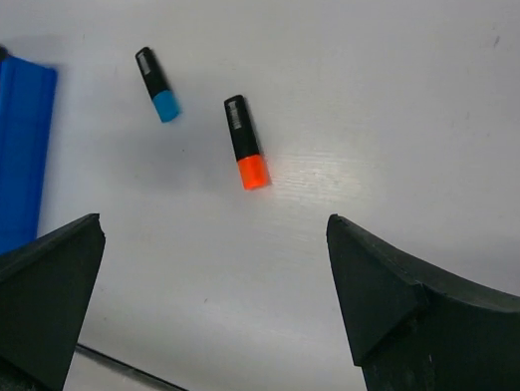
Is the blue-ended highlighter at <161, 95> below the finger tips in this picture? No.
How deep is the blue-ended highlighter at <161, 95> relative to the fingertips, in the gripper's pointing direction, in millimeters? It's 300 millimeters.
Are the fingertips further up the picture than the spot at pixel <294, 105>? No.
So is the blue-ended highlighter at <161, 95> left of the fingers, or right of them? Left, as far as I can tell.
